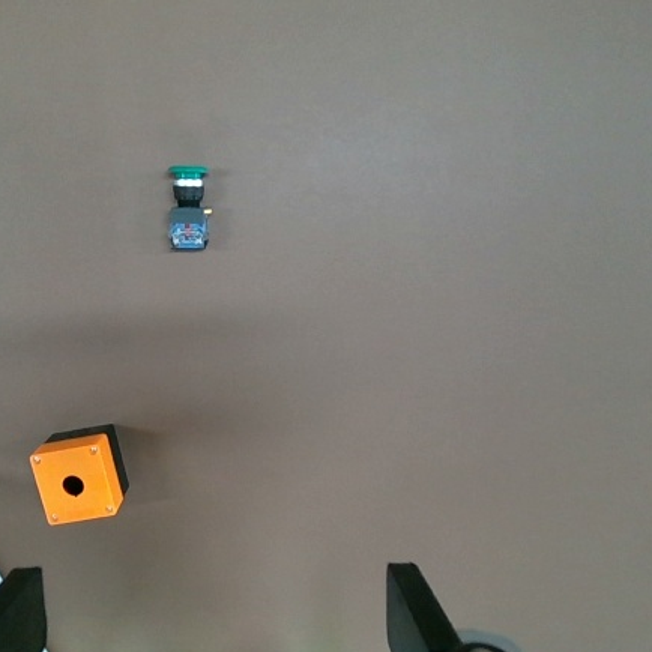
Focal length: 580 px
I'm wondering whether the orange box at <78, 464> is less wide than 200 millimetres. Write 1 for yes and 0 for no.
1
